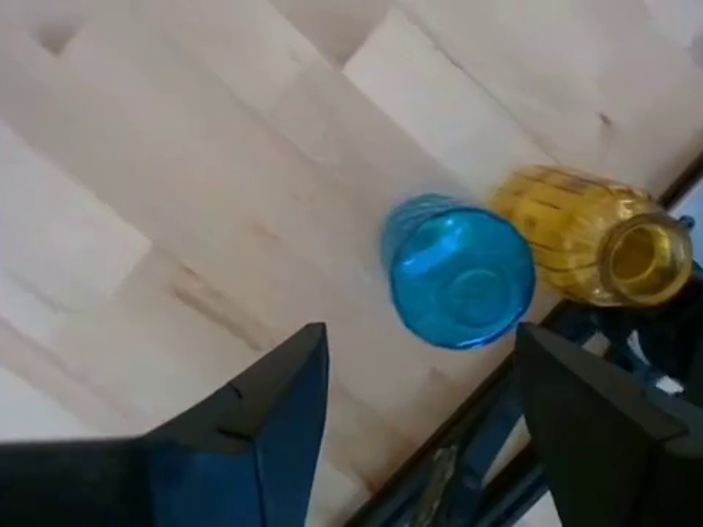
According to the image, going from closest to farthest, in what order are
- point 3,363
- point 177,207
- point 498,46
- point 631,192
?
point 631,192 < point 498,46 < point 177,207 < point 3,363

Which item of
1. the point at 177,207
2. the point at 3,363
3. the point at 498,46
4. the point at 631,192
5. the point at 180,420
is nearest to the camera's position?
the point at 180,420

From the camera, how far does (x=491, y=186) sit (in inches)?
10.53

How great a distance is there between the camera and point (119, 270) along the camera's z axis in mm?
290

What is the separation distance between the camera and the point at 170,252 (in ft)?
0.938

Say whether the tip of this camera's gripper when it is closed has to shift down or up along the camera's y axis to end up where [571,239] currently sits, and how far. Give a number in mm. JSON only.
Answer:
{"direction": "up", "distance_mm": 29}

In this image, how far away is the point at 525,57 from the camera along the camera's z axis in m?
0.252

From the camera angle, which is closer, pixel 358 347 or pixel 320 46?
pixel 320 46

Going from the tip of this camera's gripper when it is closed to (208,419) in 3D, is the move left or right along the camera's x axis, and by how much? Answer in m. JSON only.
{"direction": "left", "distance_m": 0.037}

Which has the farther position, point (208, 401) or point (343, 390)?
point (343, 390)

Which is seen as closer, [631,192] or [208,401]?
[208,401]

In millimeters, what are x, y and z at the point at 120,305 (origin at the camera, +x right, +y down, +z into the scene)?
(-137, 25, 294)

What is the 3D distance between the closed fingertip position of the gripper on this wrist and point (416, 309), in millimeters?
83

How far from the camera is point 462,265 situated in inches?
7.25

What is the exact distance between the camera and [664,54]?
9.72 inches

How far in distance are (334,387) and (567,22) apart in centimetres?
24.7

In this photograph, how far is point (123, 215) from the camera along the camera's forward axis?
0.283m

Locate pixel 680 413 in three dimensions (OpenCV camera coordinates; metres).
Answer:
(0.046, 0.021, 0.063)

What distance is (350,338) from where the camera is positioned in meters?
0.291

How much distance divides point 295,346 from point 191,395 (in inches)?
9.57

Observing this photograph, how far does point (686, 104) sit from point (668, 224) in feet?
0.386

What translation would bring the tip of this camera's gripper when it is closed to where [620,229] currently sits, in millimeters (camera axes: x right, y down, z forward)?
(88, -33, 73)

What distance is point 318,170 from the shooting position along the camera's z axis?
27.1cm

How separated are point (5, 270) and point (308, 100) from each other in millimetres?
205

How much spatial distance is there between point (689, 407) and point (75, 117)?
30.6cm

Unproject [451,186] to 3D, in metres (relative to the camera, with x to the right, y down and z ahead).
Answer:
(0.057, -0.044, 0.269)

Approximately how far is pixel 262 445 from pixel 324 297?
225 mm
